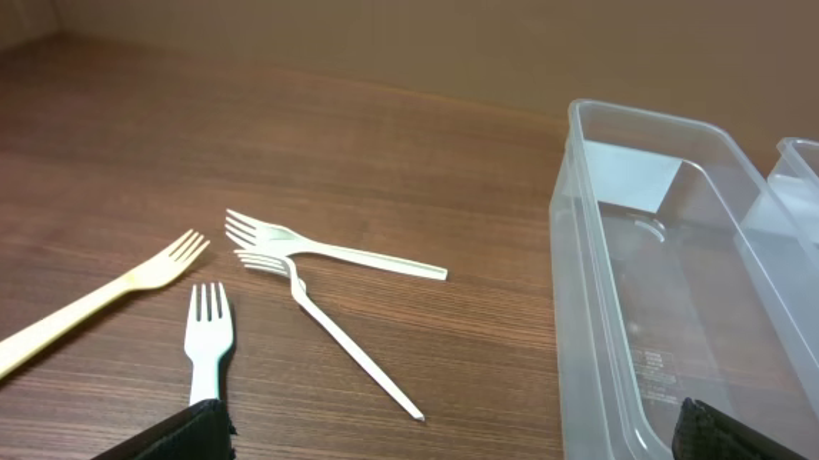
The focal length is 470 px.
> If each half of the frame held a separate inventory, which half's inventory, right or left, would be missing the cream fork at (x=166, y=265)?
Right
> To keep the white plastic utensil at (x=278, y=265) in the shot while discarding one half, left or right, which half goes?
Right
